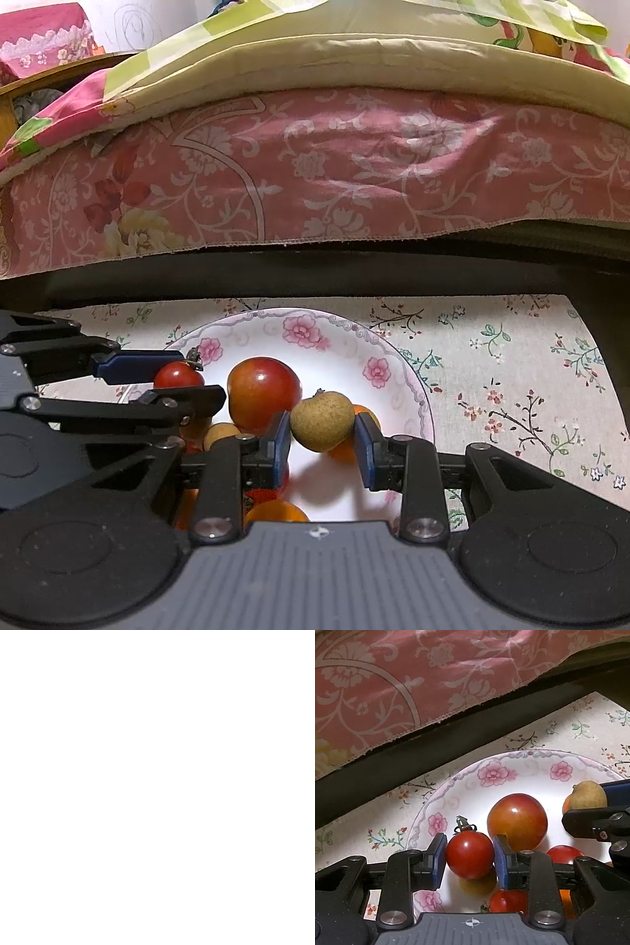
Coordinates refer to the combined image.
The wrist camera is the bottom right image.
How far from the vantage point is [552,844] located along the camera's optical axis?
0.183 meters

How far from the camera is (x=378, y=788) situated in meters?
0.235

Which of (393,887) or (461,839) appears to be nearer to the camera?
(393,887)

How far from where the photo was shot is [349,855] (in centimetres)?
20.3

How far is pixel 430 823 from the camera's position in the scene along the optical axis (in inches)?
7.29

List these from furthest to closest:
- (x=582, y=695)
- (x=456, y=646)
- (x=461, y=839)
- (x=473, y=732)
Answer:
(x=582, y=695) > (x=473, y=732) > (x=456, y=646) > (x=461, y=839)

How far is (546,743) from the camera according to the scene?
0.264 metres

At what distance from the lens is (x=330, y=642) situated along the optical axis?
0.164 metres

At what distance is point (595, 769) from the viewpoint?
0.193m

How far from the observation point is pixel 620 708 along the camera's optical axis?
29.0 centimetres

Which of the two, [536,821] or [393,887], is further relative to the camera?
[536,821]

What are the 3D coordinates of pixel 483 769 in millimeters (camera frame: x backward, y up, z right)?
(-211, 15, 9)

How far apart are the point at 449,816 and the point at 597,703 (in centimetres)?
23.8

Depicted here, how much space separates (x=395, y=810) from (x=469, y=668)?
0.142 m

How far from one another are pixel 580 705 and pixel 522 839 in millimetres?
212

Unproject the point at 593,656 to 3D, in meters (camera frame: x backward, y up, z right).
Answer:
(-0.285, 0.171, 0.159)

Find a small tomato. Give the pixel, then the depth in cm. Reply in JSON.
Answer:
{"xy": [470, 855], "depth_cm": 13.2}

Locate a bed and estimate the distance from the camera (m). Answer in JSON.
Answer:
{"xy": [438, 659], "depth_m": 0.201}

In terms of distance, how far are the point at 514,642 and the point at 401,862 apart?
21.2 cm
